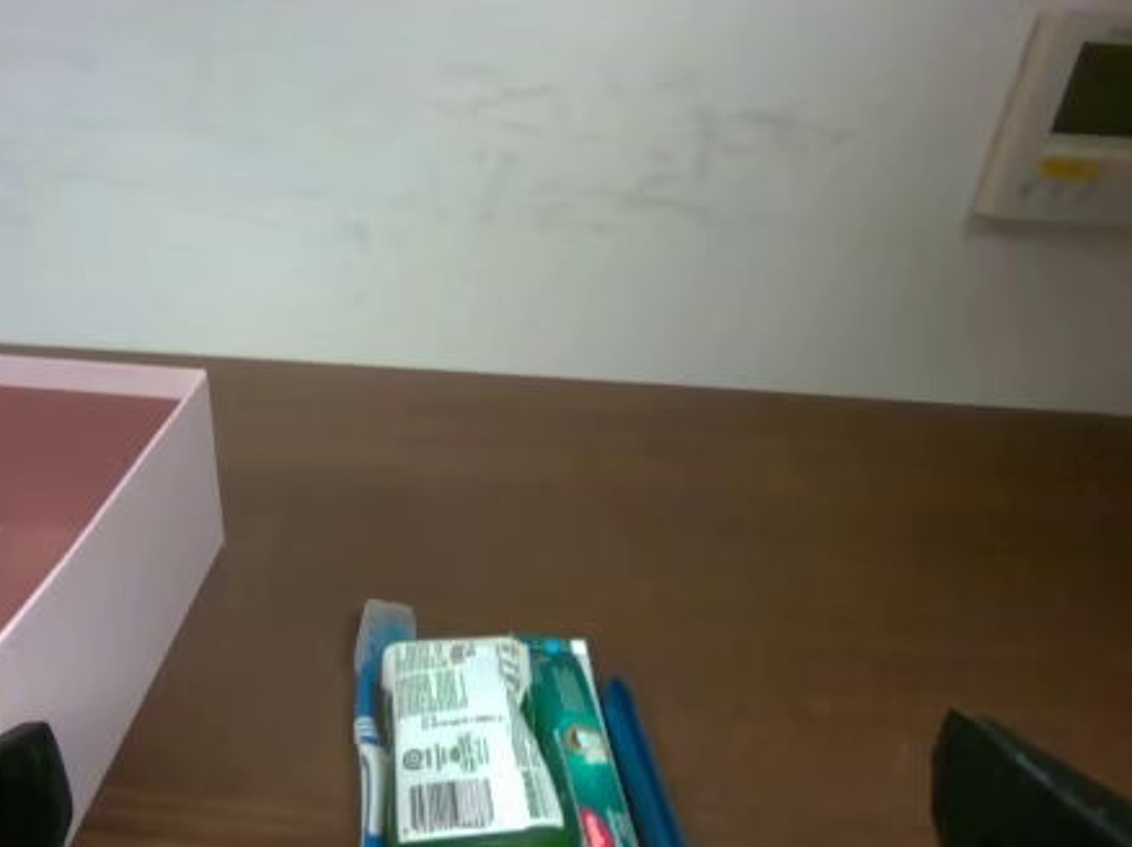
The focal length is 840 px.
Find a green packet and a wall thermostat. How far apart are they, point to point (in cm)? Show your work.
Green packet: pixel (474, 812), depth: about 25.4 cm
Wall thermostat: pixel (1130, 78), depth: about 52.0 cm
Gap in the image plane: about 53.9 cm
Depth gap = 52.0 - 25.4 = 26.6 cm
Straight-line distance = sqrt(gap in the image plane^2 + depth gap^2) = sqrt(53.9^2 + 26.6^2) = 60.1 cm
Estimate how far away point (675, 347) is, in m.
0.618
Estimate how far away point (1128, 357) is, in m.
0.619
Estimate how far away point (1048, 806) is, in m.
0.071
